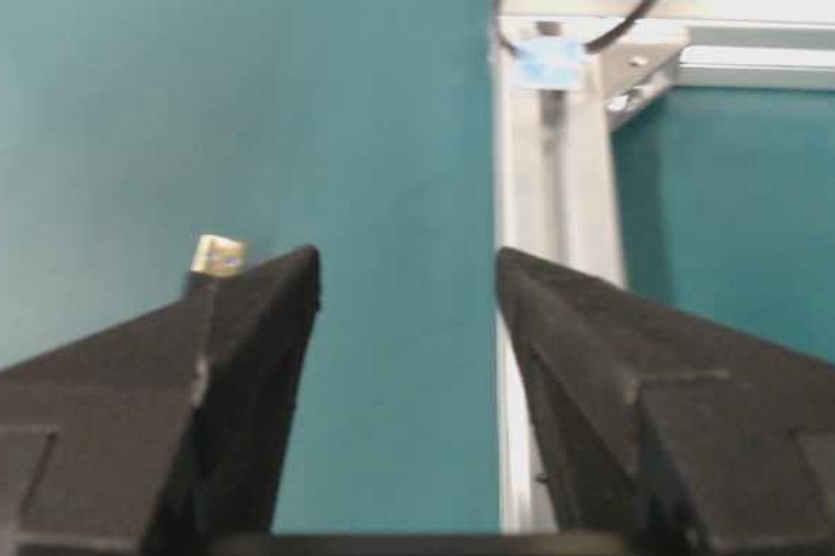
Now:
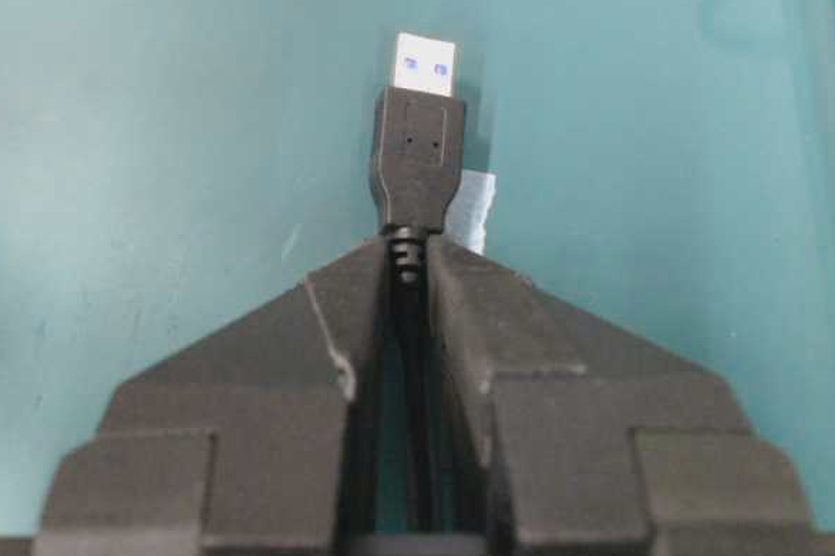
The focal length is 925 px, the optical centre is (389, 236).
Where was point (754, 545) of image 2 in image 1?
on the gripper
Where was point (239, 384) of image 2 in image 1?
on the gripper
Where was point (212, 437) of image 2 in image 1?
on the gripper
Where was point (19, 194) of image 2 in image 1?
out of view
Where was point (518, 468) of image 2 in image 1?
on the gripper
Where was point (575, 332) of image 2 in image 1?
on the gripper
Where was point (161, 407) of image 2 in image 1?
on the gripper
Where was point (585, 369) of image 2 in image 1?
on the gripper
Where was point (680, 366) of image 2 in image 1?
on the gripper
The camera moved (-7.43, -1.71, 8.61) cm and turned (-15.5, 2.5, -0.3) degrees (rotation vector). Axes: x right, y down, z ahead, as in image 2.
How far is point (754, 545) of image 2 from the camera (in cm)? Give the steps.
Match in image 1: it moves with the camera, so can't triangulate
Depth by eye: about 7.8 cm
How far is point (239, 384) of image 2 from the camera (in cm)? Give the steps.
Match in image 1: it moves with the camera, so can't triangulate
Depth by eye: about 8.9 cm
